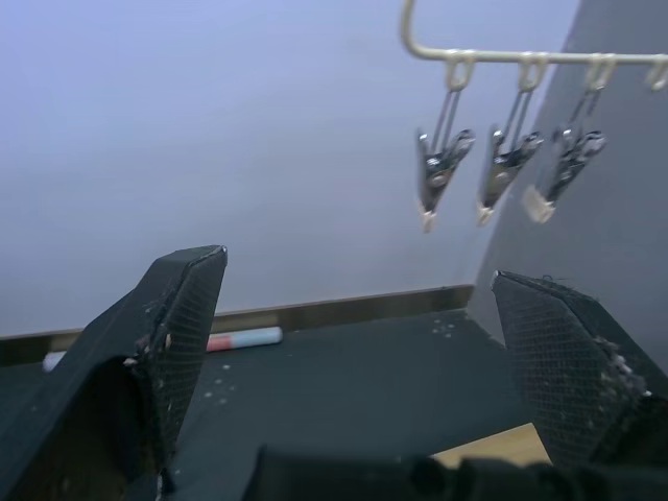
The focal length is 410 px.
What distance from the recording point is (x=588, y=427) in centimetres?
6.9

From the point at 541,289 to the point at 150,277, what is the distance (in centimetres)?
7.9

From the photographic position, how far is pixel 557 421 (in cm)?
7.6

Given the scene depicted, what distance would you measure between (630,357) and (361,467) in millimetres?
47

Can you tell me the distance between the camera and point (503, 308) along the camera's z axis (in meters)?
0.105

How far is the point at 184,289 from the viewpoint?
7.4cm

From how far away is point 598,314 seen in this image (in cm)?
7.4

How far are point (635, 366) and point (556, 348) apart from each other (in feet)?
0.051

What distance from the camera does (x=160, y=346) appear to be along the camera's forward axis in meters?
0.064

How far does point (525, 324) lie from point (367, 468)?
2.19 inches

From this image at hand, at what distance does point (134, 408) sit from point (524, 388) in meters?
0.077

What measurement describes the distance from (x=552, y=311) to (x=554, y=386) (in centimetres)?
1.4

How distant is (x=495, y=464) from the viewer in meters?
0.055

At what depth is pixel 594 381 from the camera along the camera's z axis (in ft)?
0.222

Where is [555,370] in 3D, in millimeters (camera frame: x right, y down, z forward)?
(42, 23, 78)

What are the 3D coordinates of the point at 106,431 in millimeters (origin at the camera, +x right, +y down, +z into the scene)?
(-34, 27, 61)

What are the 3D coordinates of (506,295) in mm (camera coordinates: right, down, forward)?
(43, 11, 104)

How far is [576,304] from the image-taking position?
77 millimetres
